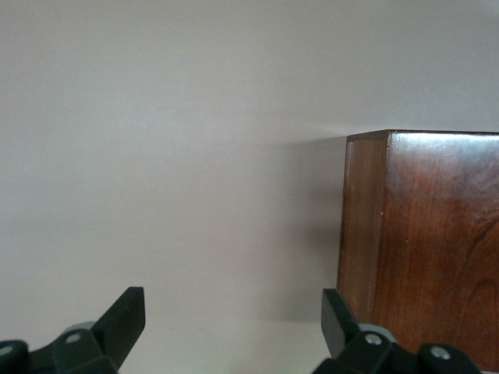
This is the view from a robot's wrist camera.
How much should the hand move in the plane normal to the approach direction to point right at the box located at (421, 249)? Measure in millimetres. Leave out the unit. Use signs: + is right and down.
246, 42
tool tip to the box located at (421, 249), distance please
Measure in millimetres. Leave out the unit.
354
